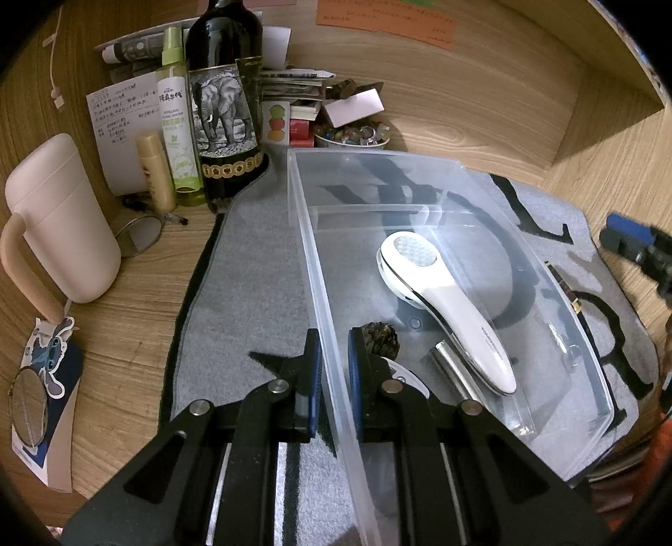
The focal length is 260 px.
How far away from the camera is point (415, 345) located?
0.548 feet

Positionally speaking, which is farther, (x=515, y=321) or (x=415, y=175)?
(x=415, y=175)

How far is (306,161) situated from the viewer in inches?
7.36

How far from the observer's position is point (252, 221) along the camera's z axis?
0.228m

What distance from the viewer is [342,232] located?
9.17 inches

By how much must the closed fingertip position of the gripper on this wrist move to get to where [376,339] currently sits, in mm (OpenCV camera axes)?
(25, 4, 18)

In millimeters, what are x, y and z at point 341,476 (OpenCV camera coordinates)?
(4, 115, 114)

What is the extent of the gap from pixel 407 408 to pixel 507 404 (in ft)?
0.472

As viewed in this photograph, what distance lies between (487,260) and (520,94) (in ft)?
1.187

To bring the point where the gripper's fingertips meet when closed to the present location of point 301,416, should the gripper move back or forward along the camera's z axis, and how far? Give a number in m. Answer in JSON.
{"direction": "back", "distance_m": 0.064}

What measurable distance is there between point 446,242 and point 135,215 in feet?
1.192

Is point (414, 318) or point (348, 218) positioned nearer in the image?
point (414, 318)

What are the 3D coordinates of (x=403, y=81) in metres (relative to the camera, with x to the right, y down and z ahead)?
(0.105, -0.294, 0.301)

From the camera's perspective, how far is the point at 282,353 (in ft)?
0.530

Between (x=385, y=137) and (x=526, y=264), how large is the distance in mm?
249

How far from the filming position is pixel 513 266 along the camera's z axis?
0.165 metres

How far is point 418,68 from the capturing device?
282mm

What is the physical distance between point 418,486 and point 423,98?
0.446 m

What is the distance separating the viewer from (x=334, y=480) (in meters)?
0.112

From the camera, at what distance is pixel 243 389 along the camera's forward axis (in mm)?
143

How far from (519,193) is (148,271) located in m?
0.537

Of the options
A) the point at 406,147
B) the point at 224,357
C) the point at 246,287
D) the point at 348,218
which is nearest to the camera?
the point at 224,357

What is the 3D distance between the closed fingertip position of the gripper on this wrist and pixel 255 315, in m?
0.073

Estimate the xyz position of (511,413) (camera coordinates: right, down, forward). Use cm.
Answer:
(13.1, 10.3, 13.7)

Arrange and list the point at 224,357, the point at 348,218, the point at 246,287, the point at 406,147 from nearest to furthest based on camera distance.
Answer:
the point at 224,357, the point at 246,287, the point at 348,218, the point at 406,147

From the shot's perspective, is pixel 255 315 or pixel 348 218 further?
pixel 348 218

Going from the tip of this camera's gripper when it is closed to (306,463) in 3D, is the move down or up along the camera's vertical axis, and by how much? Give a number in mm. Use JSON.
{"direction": "down", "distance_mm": 72}
